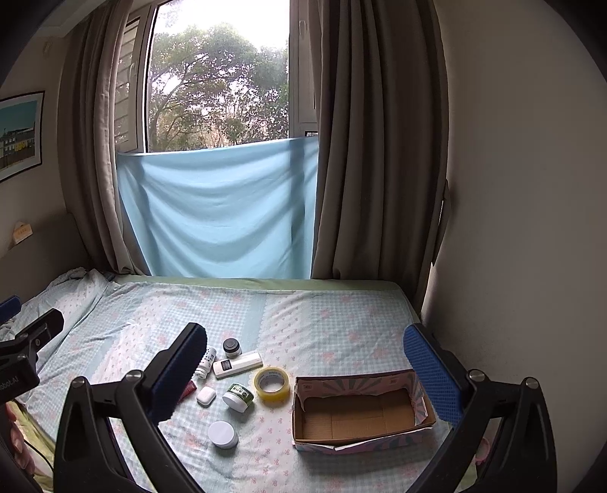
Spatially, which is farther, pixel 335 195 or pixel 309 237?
pixel 309 237

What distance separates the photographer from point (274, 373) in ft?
2.00

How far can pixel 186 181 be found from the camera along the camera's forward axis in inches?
42.47

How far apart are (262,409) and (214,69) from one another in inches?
57.75

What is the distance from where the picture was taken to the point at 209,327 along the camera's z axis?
791 millimetres

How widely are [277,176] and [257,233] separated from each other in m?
0.32

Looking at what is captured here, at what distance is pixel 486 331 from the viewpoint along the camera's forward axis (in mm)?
566

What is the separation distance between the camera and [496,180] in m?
0.51

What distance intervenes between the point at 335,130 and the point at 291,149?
29.9 centimetres

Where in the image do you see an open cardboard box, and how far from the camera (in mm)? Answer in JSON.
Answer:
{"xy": [360, 411], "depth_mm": 503}

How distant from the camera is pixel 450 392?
0.215ft

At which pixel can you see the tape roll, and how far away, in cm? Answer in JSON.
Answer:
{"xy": [271, 386], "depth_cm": 59.4}

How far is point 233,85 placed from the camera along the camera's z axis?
88.8 centimetres

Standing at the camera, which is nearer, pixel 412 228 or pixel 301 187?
pixel 412 228

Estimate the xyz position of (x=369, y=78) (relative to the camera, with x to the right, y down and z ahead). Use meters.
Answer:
(0.252, -0.700, 0.671)

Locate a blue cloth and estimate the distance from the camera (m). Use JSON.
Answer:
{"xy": [220, 212], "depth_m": 1.158}

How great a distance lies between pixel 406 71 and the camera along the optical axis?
636 mm

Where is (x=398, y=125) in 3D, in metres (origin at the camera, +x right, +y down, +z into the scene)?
(0.374, -0.531, 0.758)

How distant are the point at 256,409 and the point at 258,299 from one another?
1.575ft

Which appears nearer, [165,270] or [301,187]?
[301,187]

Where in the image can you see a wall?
(523, 227)
